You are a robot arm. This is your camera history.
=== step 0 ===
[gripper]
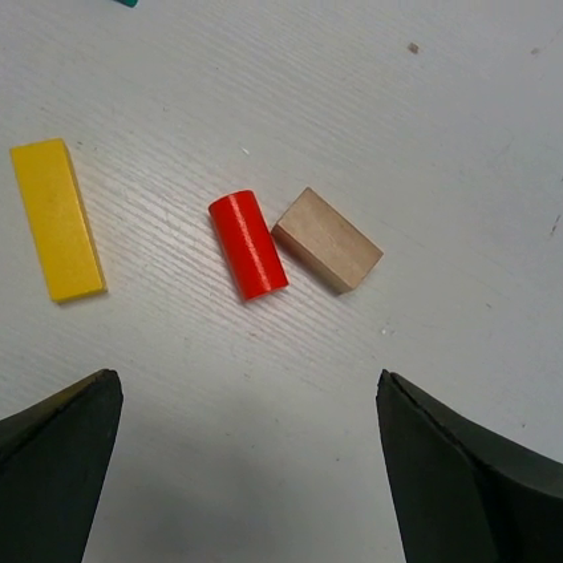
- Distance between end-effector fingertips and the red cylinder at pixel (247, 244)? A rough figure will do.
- 0.11 m
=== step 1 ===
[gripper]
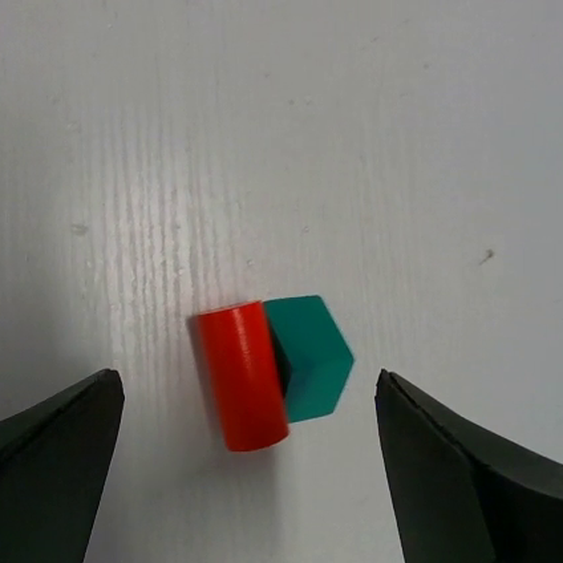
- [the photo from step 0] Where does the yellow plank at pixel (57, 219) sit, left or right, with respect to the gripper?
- left
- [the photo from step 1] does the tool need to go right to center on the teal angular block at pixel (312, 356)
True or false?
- true
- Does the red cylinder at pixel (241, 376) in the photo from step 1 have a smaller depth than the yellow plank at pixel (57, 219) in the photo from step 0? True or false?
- true
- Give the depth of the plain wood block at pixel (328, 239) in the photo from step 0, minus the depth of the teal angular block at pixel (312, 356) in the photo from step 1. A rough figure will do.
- 0.07 m
